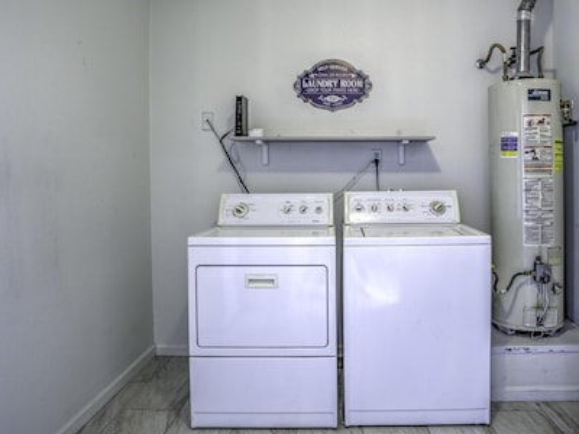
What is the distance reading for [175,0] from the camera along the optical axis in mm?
2530

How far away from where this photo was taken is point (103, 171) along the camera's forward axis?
215cm

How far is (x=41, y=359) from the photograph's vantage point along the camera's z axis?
1763 millimetres

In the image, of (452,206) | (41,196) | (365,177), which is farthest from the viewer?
(365,177)

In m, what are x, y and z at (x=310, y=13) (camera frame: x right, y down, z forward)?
(0.13, -1.25, 2.42)

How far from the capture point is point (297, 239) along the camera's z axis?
5.82ft

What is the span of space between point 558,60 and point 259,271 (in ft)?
6.87

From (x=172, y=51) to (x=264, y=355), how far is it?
1.88 meters

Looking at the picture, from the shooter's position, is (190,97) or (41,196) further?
(190,97)

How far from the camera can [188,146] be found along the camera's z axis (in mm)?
2602

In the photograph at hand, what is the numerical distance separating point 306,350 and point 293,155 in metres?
1.20

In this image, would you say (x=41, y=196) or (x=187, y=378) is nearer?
(x=41, y=196)

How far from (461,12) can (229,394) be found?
95.2 inches

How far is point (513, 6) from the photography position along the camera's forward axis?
2.26m

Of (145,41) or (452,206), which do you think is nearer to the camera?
(452,206)

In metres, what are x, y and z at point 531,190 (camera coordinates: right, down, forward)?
(1.24, -0.14, 1.96)

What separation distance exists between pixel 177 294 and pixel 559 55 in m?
2.72

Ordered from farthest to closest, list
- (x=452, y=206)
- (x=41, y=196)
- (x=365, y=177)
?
(x=365, y=177) > (x=452, y=206) > (x=41, y=196)

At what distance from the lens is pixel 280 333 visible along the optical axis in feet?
5.95

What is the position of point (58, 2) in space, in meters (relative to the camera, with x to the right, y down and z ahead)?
(-0.95, -0.91, 1.77)

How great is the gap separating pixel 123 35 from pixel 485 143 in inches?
85.7

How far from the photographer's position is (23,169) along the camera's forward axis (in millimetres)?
1647

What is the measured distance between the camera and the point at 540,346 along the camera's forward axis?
6.38ft
